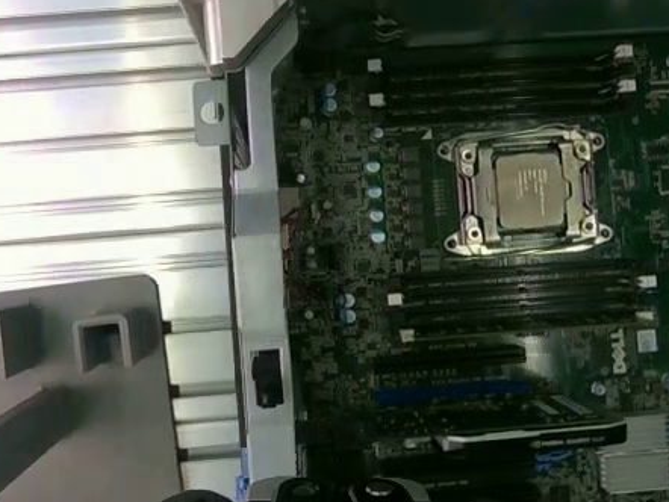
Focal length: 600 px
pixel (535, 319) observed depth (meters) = 0.37
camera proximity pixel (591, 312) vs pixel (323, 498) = pixel (323, 498)
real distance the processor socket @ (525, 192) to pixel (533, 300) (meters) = 0.06
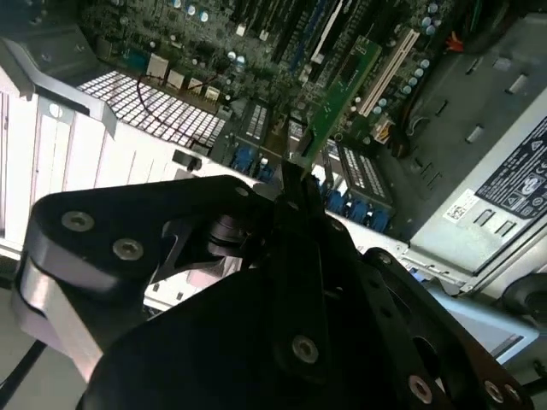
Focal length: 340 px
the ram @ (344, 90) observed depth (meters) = 0.16
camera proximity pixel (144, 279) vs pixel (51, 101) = pixel (144, 279)
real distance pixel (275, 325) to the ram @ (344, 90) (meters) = 0.12
